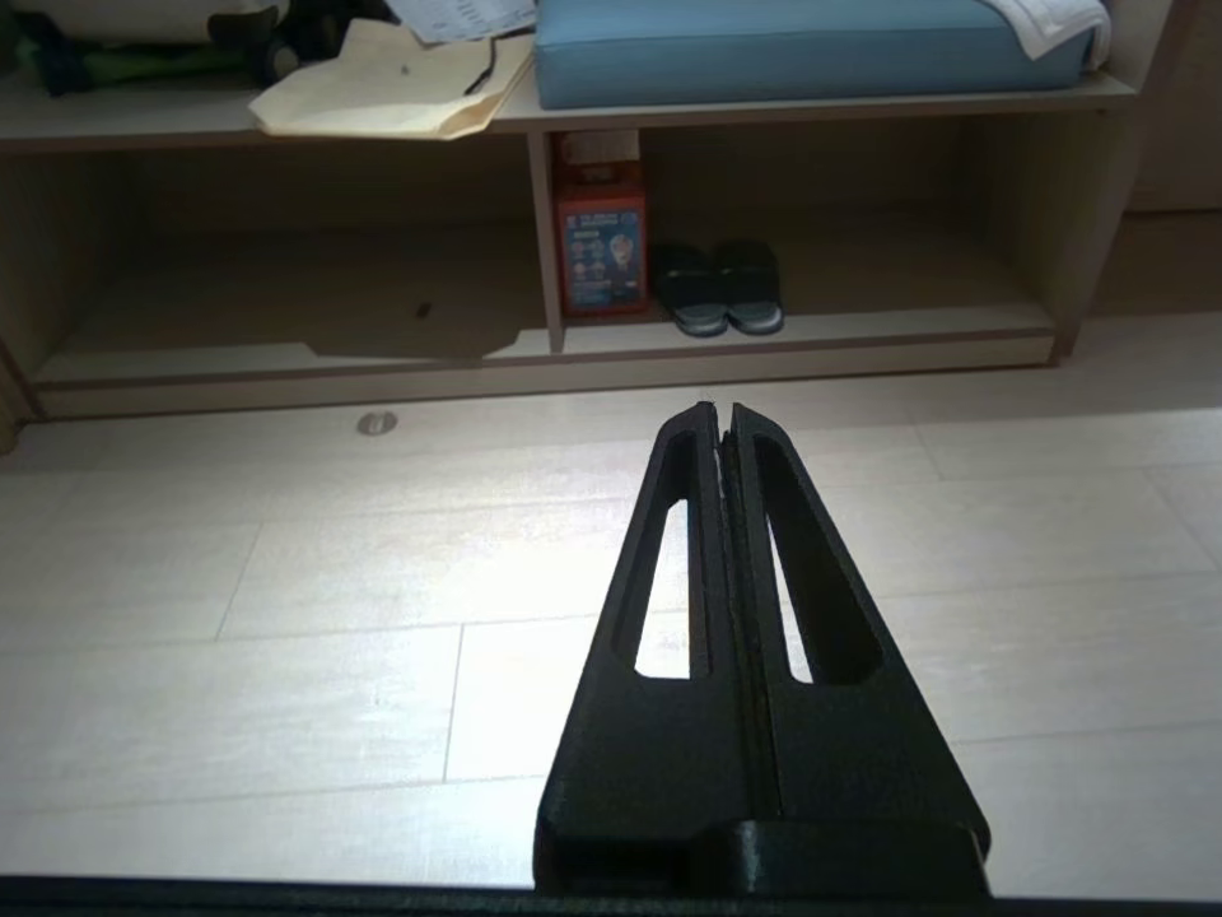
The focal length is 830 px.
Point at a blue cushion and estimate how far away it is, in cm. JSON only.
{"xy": [630, 52], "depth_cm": 102.2}
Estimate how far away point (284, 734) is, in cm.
86.9
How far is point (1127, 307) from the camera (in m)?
1.480
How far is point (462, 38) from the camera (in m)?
1.296
